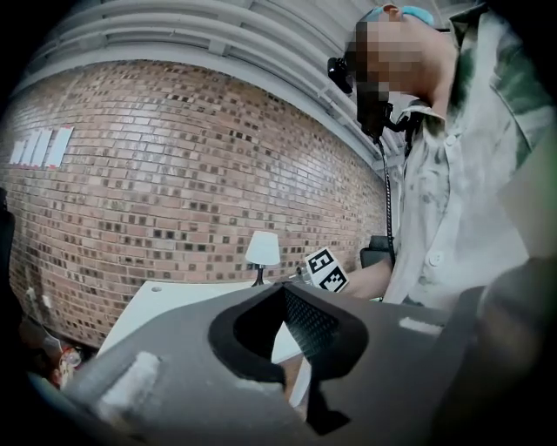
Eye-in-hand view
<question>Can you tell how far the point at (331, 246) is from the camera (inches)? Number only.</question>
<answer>50.7</answer>
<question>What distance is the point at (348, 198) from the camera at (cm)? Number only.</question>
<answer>147.0</answer>
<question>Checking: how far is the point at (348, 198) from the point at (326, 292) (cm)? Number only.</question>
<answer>162.5</answer>
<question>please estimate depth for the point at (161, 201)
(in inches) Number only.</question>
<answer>22.5</answer>
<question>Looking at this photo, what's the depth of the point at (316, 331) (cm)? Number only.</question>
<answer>6.9</answer>
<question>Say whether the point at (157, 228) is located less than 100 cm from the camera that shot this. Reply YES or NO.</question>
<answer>YES</answer>
